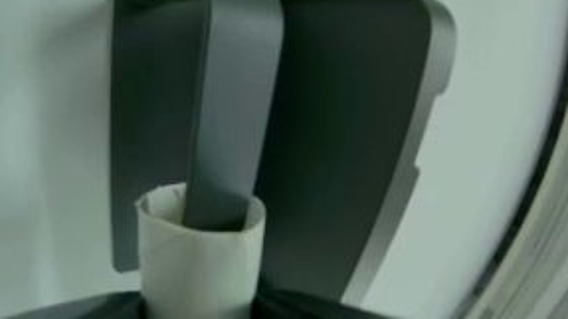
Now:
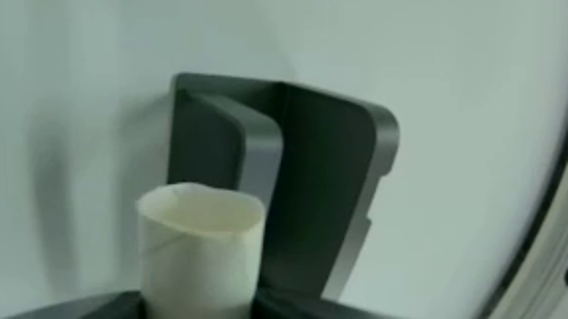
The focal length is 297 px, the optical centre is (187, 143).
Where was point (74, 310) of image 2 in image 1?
on the gripper
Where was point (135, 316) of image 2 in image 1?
on the gripper
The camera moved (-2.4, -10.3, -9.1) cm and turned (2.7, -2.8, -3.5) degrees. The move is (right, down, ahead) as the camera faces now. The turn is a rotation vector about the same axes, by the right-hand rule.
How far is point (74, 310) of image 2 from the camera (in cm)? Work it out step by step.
Same point in image 1: it moves with the camera, so can't triangulate
Depth by eye: about 7.4 cm
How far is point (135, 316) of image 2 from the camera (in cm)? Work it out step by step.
Same point in image 1: it moves with the camera, so can't triangulate
Depth by eye: about 8.3 cm
